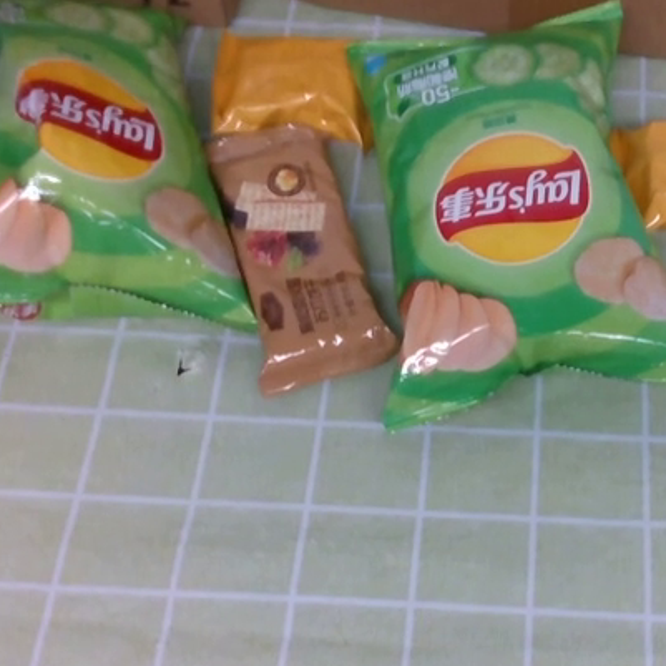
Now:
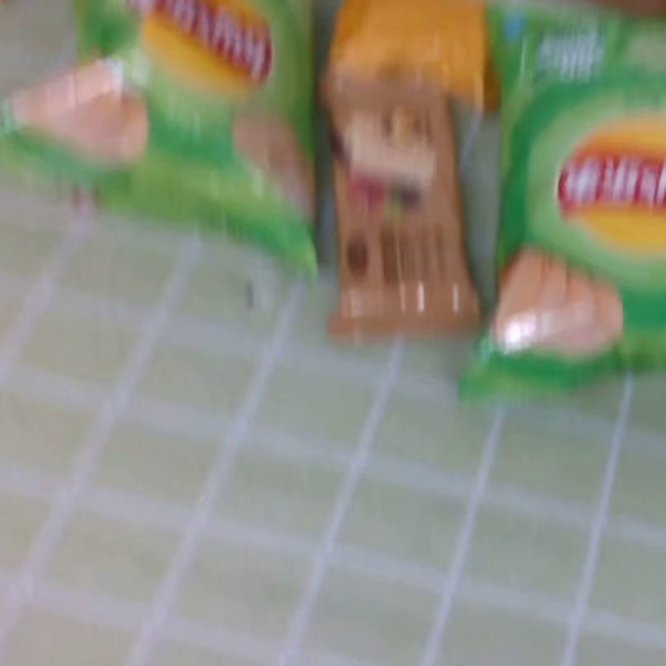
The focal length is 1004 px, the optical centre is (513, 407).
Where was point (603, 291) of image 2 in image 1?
[493, 305]
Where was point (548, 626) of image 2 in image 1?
[504, 620]
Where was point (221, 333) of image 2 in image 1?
[158, 411]
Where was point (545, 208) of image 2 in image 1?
[429, 236]
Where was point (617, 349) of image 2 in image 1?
[516, 356]
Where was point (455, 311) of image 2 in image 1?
[371, 347]
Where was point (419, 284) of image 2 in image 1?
[333, 328]
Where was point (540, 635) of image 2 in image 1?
[498, 629]
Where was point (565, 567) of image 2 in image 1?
[510, 563]
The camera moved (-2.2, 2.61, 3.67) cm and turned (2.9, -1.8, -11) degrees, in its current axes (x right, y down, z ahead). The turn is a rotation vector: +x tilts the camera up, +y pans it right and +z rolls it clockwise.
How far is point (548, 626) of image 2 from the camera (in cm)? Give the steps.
Same point in image 1: (504, 620)
Lens distortion: small
With the camera's turn undone = (504, 620) rotated by (-2.9, 1.8, 11) degrees = (490, 671)
Disparity in x = 490 − 548 = -58 px
Pixels from centre = 490 − 513 = -23 px
Depth = (focal length × move right − pixels from centre × move ahead) / disparity = (1004 × (-2.2) − (-23) × 3.67) / (-58) = (-2208.8 − (-84.41)) / (-58) = -2124.39 / (-58) = 36.6 cm
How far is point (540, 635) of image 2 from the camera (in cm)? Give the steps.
Same point in image 1: (498, 629)
Lens distortion: small
With the camera's turn undone = (498, 629) rotated by (-2.9, 1.8, 11) degrees = (482, 678)
Disparity in x = 482 − 540 = -58 px
Pixels from centre = 482 − 513 = -31 px
Depth = (focal length × move right − pixels from centre × move ahead) / disparity = (1004 × (-2.2) − (-31) × 3.67) / (-58) = (-2208.8 − (-113.77)) / (-58) = -2095.03 / (-58) = 36.1 cm
